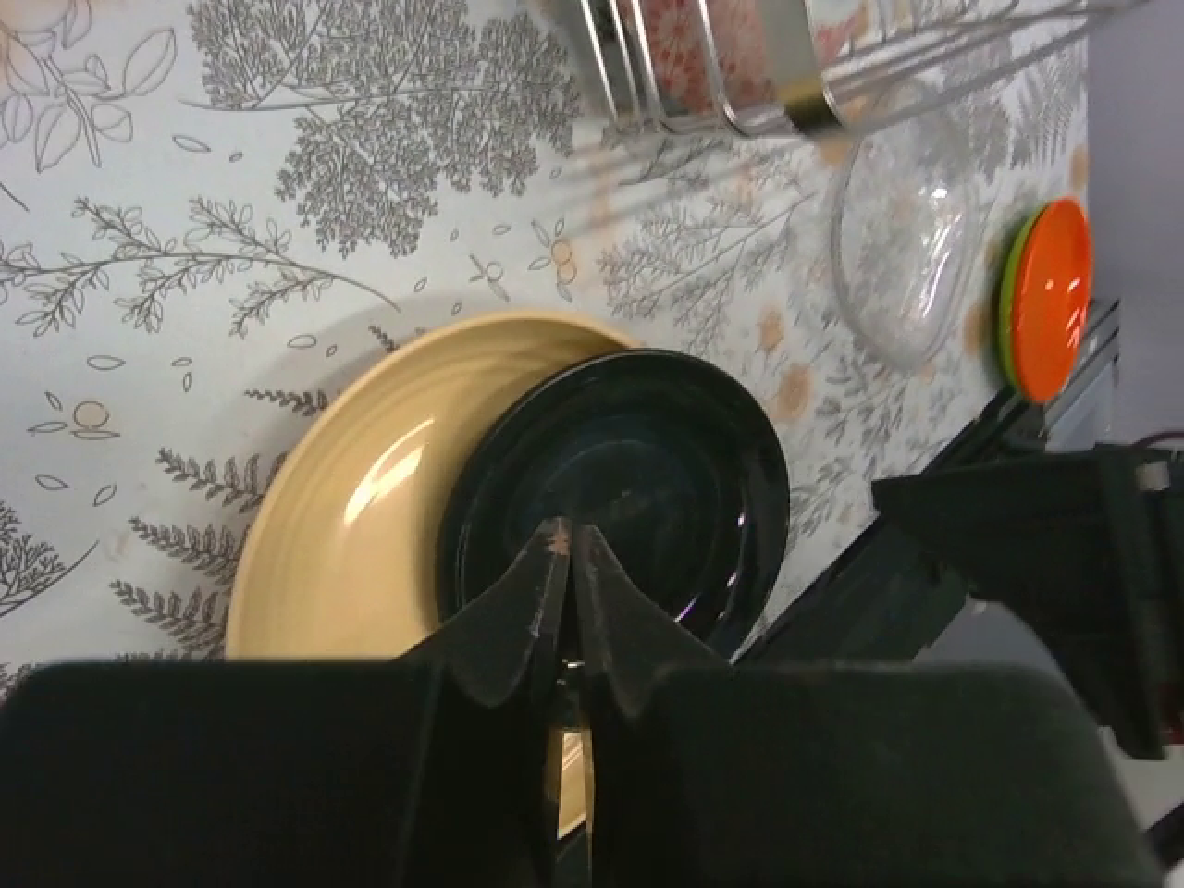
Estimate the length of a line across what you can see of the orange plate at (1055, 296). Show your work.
True span ≈ 15.0 cm
Opposite edges: (1036, 400), (1067, 199)
Span in the image = √((1067 − 1036)² + (400 − 199)²) = 203 px
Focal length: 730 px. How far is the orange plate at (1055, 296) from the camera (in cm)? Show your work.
Depth = focal length × true span ÷ span in the image = 730 × 15.0 ÷ 203 = 53.9 cm
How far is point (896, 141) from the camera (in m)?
0.411
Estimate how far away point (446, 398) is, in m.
0.241
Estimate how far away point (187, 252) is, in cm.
19.5
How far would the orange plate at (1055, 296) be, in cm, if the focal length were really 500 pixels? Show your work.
Depth = focal length × true span ÷ span in the image = 500 × 15.0 ÷ 203 = 36.9 cm
